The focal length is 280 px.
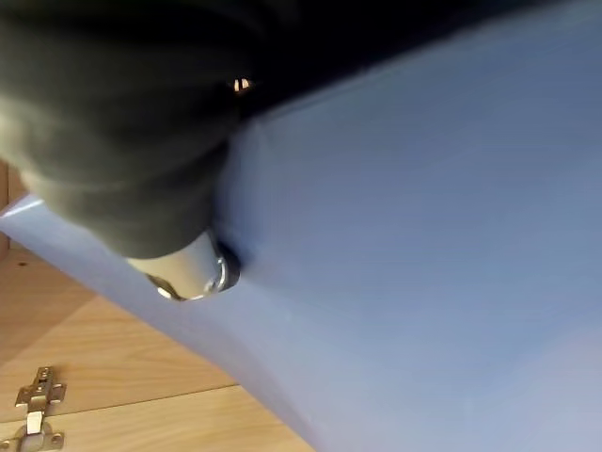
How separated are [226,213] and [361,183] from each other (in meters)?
0.040

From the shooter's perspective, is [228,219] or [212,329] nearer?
[228,219]

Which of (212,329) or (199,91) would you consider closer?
(199,91)

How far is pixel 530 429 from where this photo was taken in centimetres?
9.1

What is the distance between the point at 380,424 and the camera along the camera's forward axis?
5.19 inches

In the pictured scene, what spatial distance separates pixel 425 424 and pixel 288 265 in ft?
0.309

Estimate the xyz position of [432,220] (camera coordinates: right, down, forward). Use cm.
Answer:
(2.9, -0.3, 5.9)

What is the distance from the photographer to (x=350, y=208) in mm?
65

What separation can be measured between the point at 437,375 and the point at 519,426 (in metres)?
0.035

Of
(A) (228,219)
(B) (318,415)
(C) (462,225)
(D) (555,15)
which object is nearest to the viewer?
(D) (555,15)

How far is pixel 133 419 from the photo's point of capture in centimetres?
37.1

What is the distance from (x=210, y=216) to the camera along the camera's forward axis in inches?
3.15

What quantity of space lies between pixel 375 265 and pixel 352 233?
11 mm

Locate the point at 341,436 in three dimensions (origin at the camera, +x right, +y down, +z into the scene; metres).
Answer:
(0.027, 0.111, 0.159)

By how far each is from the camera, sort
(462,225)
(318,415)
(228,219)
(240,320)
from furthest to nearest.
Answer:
1. (318,415)
2. (240,320)
3. (228,219)
4. (462,225)

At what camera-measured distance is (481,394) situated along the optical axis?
8.8cm

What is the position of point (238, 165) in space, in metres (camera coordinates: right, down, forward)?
(-0.014, -0.018, 0.070)

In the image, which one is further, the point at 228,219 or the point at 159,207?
the point at 228,219

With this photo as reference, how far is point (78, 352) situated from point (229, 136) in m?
0.510

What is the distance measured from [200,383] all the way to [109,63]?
1.625 ft

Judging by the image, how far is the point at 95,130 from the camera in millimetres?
44

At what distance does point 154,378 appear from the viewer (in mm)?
430

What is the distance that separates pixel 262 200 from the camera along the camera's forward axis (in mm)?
74
